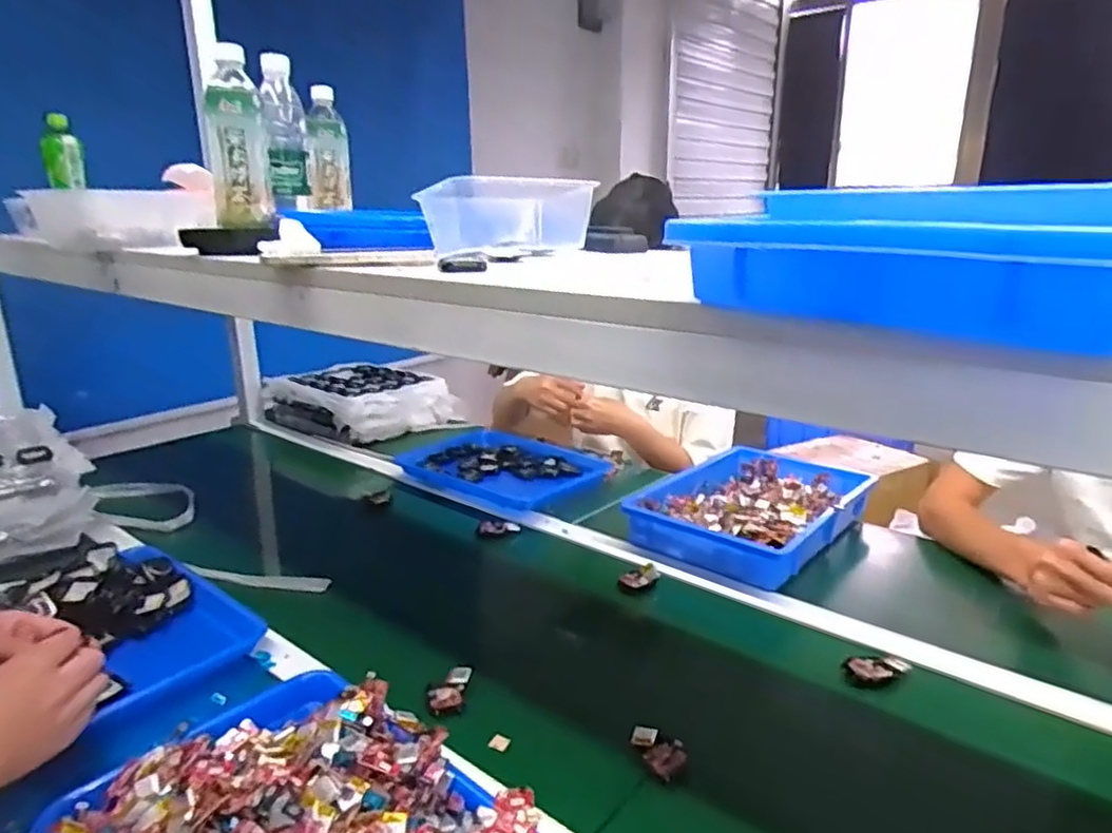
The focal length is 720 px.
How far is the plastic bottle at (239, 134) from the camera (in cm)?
82.9
